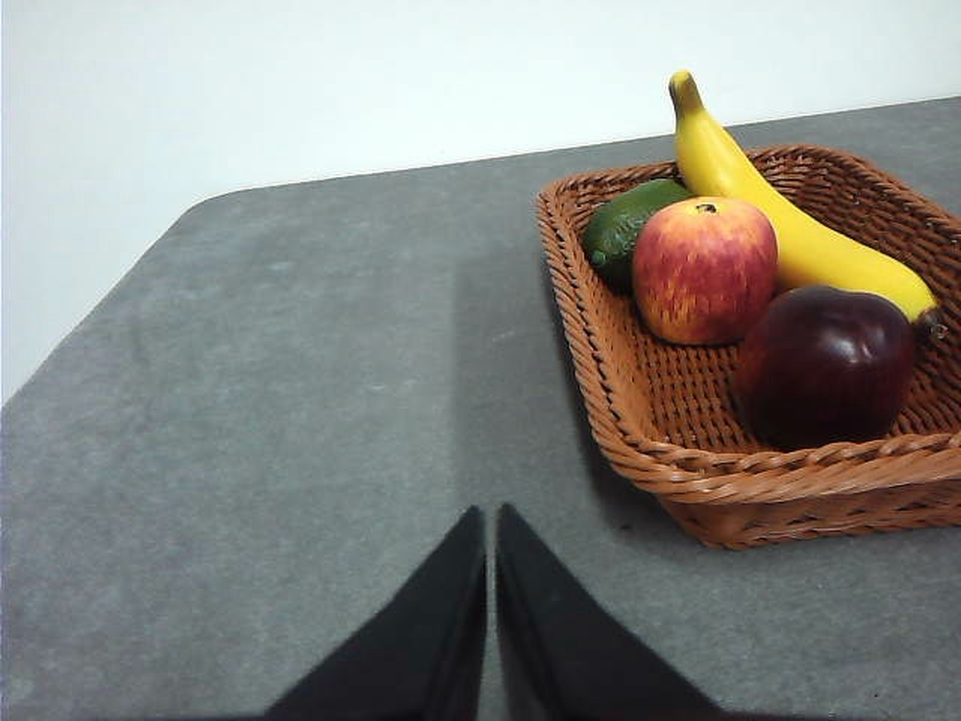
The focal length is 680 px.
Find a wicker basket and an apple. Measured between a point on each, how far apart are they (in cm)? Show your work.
Wicker basket: at (665, 427), depth ~ 30.1 cm
Apple: at (706, 251), depth ~ 31.4 cm
Difference in the image plane ~ 8.2 cm
Depth difference = 31.4 - 30.1 = 1.3 cm
Distance = sqrt(difference in the image plane**2 + depth difference**2) = sqrt(8.2**2 + 1.3**2) = 8.3 cm
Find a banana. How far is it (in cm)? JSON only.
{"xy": [816, 256], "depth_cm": 34.0}
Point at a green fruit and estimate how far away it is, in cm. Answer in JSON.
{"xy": [611, 232], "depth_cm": 38.0}
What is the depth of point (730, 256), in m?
0.31
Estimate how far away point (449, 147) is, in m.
0.70
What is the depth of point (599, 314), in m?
0.30
